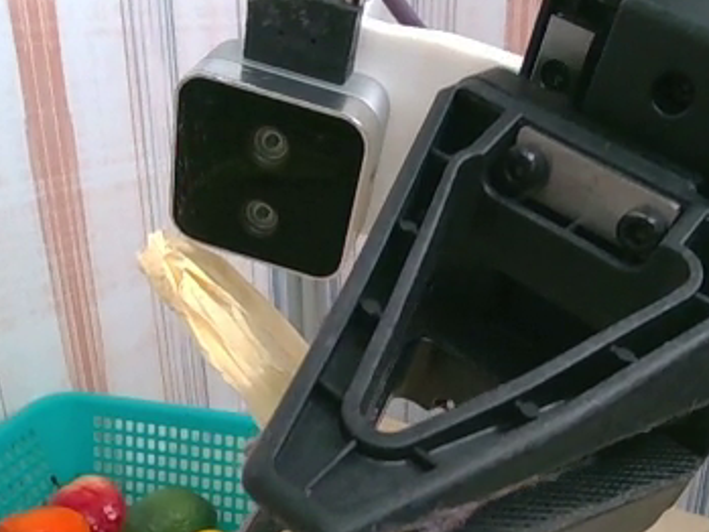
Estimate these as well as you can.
| camera range to pixel (55, 451) | 0.696 m. |
| pixel (118, 106) / pixel (13, 303) distance | 0.197 m. |
| pixel (118, 106) z-depth | 0.729 m. |
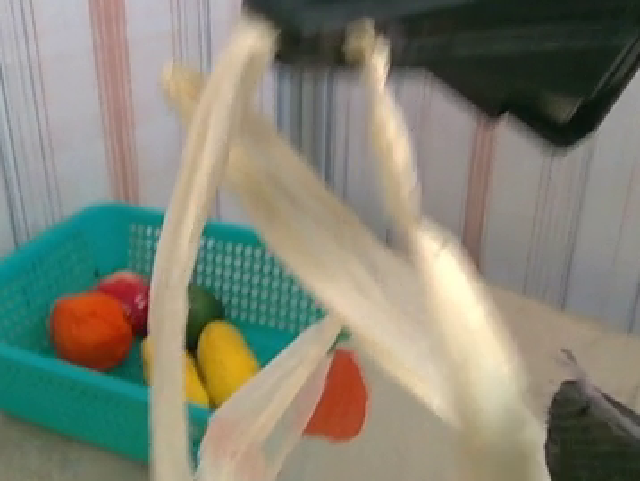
| camera range to the teal basket at pixel (27, 383) | 0.537 m. |
| pixel (623, 8) / the teal basket at pixel (27, 383) distance | 0.519 m. |
| pixel (156, 74) z-depth | 0.759 m. |
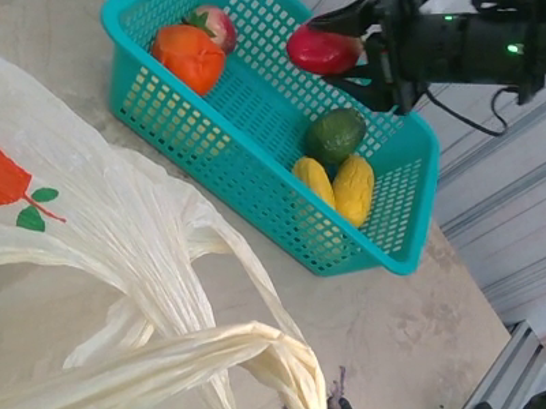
| camera range to the teal basket at pixel (208, 134) | 0.452 m. |
| pixel (189, 62) / pixel (208, 262) distance | 0.191 m. |
| pixel (208, 262) z-depth | 0.494 m. |
